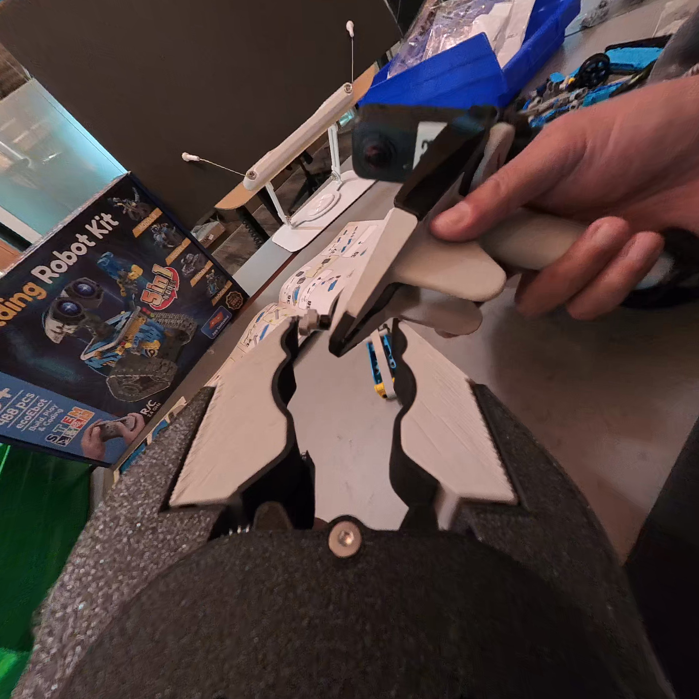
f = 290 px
measured depth of the tabletop located at (567, 396) ... 178mm
the open booklet located at (321, 273) z distance from camera ... 405mm
the spot at pixel (632, 117) vs the kit box located at (105, 302) closest ... The spot at pixel (632, 117)
the spot at pixel (446, 38) distance from lens ... 472mm
depth diff the spot at pixel (75, 132) - the spot at pixel (285, 237) ... 2238mm
